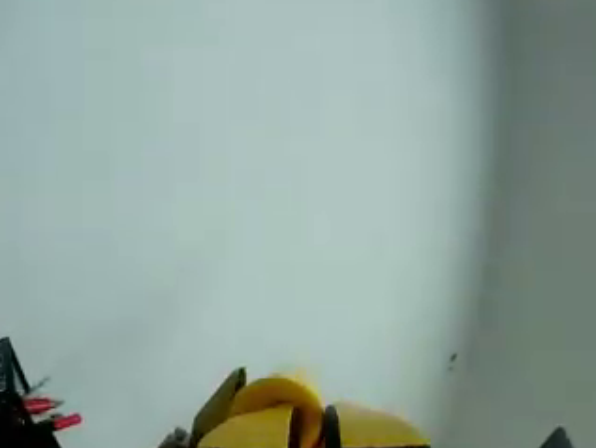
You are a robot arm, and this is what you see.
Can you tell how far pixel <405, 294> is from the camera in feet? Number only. 3.8
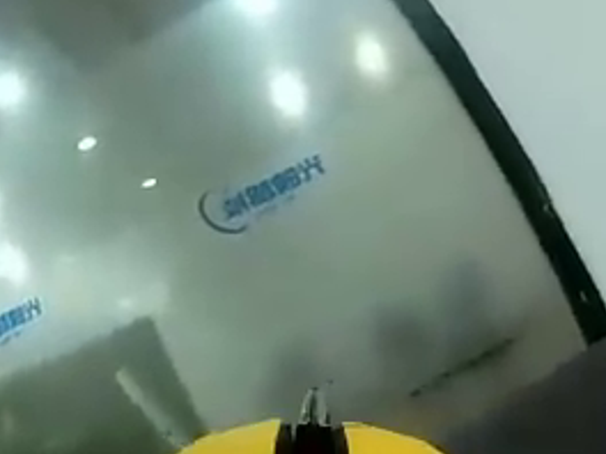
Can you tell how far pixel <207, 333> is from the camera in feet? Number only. 2.9
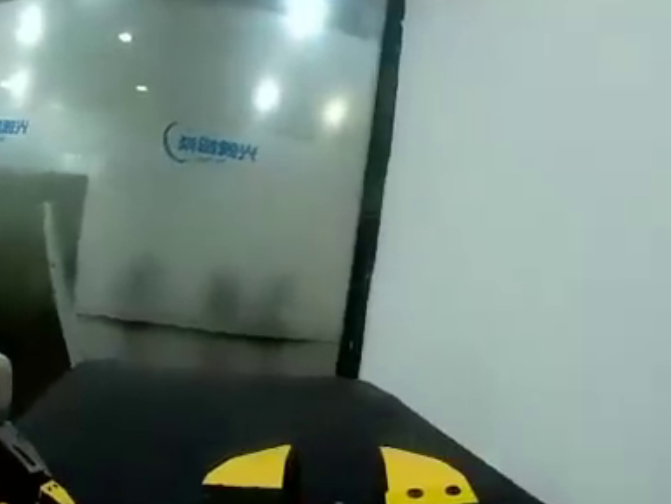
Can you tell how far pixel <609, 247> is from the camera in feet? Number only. 1.2
